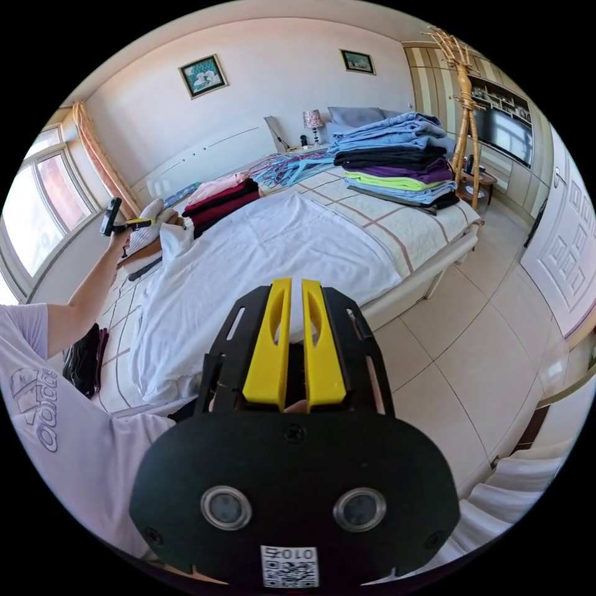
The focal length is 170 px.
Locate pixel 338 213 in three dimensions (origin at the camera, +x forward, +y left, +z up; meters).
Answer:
(0.534, -0.134, 0.303)

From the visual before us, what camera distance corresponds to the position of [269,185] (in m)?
0.907

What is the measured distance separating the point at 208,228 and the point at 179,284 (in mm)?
307

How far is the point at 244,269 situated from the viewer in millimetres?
461

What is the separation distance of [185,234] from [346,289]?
2.371 feet

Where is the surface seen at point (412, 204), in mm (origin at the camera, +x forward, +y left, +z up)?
(461, -389, 337)

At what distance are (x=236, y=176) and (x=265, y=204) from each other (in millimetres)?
182

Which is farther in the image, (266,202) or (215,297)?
(266,202)

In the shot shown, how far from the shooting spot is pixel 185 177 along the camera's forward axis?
1.614 meters

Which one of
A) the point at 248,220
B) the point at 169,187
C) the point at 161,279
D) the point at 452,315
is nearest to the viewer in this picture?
the point at 161,279

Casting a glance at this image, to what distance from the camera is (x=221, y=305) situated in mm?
411

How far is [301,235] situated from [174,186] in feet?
7.824

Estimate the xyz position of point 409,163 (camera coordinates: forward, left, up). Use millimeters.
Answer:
(368, -346, 436)

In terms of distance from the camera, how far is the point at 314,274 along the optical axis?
1.347 ft

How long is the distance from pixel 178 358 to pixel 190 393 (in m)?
0.109

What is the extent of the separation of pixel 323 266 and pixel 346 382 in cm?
37.3

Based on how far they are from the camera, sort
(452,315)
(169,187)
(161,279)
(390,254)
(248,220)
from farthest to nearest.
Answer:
1. (169,187)
2. (452,315)
3. (248,220)
4. (161,279)
5. (390,254)

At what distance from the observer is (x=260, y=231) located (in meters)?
0.568

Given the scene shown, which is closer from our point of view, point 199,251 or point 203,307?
point 203,307

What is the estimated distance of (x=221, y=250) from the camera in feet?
1.833

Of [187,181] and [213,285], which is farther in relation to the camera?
[187,181]

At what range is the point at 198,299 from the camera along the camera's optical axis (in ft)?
1.447

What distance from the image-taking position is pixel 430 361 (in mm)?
751
